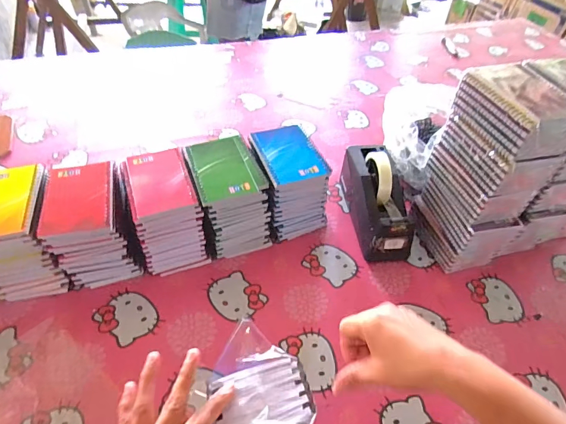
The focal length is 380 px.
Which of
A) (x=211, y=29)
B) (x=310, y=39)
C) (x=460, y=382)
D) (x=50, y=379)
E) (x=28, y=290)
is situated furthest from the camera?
(x=211, y=29)

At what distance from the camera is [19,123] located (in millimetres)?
823

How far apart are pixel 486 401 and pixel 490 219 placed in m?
0.321

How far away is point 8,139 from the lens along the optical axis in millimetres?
781

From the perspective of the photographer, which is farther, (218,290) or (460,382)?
(218,290)

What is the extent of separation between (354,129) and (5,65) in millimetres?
980

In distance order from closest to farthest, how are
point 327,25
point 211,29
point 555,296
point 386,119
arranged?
point 555,296, point 386,119, point 211,29, point 327,25

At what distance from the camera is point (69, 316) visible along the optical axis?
0.538 m

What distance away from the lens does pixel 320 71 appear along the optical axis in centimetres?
108.8

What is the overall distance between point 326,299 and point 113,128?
0.608 metres

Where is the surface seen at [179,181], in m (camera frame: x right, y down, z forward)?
(-0.149, -0.044, 0.540)

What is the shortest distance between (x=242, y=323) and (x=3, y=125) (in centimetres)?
69.2

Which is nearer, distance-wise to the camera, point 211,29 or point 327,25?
point 211,29

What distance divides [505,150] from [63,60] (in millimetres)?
1183

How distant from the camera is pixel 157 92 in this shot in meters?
0.973

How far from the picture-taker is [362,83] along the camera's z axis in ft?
3.377

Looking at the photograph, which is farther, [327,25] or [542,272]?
[327,25]

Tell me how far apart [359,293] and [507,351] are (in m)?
0.216

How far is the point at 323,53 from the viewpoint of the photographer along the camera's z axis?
45.84 inches

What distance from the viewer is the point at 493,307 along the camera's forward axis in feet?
1.907

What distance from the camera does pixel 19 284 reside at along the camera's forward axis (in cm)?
53.7

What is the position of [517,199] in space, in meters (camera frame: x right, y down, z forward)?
(0.329, -0.017, 0.525)

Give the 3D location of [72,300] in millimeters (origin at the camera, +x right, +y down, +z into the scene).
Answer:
(-311, 131, 555)
